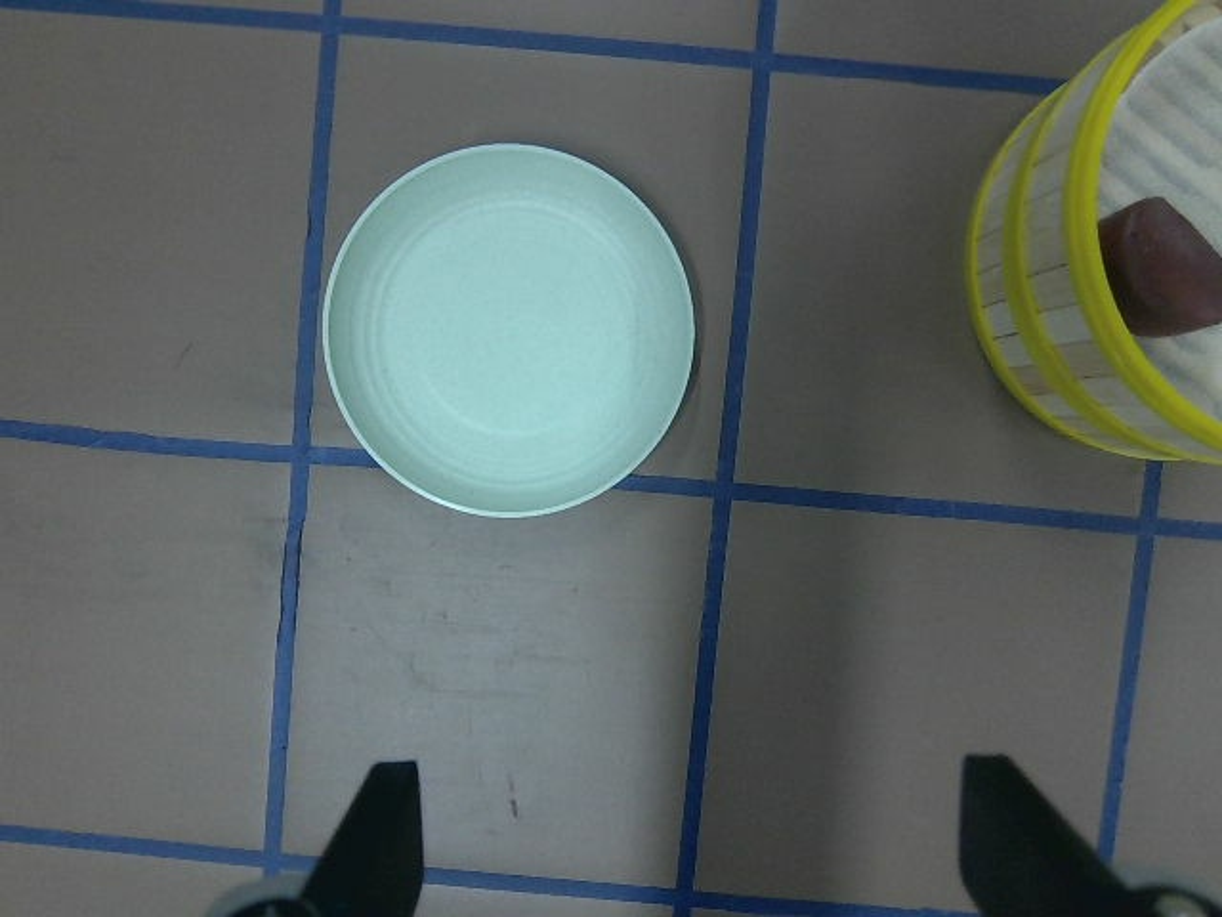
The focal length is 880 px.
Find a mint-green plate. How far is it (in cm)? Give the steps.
Position in the image: (510, 329)
Endpoints: (323, 330), (694, 330)
Size in the image = 694 - 323 = 371 px
Physical size ≈ 20.0 cm
Distance = focal length * physical size / size in the image = 880 * 20.0 / 371 = 47.4 cm
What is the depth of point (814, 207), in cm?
49.6
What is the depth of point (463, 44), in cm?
49.2
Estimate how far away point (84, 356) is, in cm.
50.3
